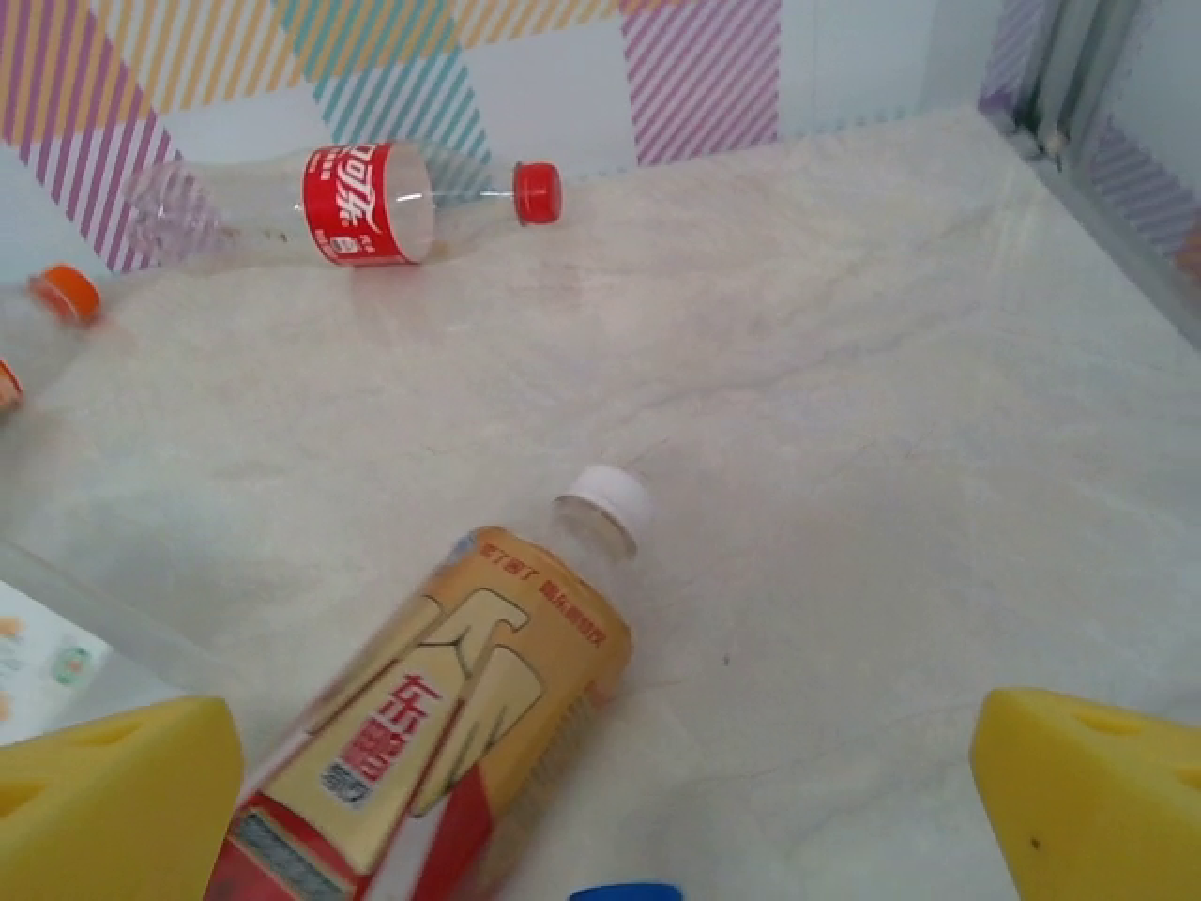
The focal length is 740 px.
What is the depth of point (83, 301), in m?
0.416
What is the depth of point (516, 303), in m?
0.379
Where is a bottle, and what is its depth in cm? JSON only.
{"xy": [406, 789], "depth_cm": 17.6}
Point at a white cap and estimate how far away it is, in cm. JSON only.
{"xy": [610, 488], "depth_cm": 24.3}
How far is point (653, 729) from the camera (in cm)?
23.9
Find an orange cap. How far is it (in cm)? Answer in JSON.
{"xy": [68, 291], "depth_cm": 41.1}
